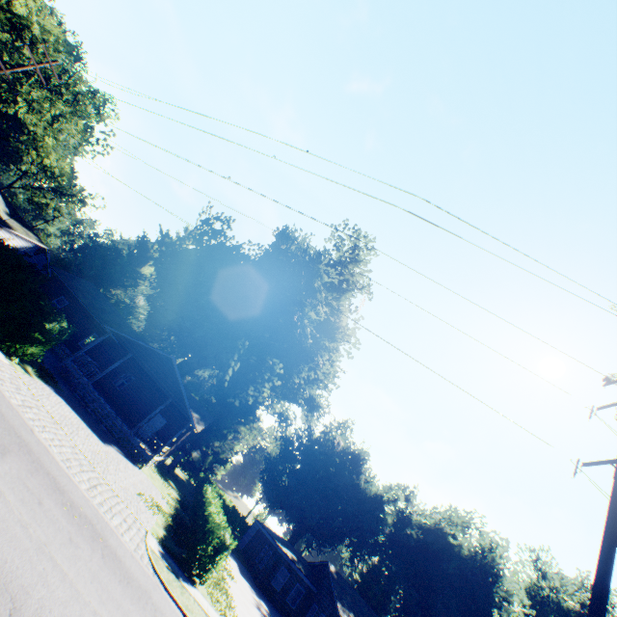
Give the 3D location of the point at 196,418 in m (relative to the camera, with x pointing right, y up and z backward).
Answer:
(-10.88, -10.70, -29.89)

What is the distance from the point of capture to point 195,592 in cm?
1286

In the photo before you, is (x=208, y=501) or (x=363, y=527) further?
(x=363, y=527)

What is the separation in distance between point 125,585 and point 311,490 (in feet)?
148

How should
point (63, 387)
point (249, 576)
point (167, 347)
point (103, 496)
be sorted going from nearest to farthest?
point (103, 496) < point (63, 387) < point (249, 576) < point (167, 347)

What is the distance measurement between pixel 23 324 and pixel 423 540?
156 feet

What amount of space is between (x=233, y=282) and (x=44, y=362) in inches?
643

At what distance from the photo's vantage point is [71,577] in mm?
7035

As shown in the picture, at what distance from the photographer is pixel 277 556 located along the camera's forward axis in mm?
29172

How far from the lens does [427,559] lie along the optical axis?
3666 centimetres

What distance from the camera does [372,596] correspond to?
58344mm

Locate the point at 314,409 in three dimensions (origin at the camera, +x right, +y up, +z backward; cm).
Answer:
(95, -1529, -4681)

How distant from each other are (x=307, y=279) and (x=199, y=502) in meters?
22.9

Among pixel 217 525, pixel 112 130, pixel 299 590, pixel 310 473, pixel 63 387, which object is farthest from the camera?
pixel 112 130

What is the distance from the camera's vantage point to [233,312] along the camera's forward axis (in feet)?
94.4

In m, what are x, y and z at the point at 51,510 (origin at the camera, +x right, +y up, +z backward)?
(-6.99, -5.49, -8.39)

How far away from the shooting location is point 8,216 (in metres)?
33.4

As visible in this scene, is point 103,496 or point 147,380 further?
point 147,380

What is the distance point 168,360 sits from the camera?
26.0m

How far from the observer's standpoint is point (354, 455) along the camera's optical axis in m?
51.2

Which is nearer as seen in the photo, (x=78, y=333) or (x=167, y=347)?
(x=78, y=333)

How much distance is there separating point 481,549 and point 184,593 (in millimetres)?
38903

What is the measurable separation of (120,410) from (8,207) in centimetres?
2684
